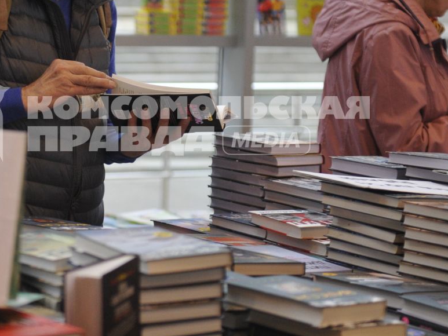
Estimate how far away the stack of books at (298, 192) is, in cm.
259.4
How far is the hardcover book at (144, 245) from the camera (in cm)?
153.0
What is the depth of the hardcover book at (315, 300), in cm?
156.1
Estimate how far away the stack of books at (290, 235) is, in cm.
234.0
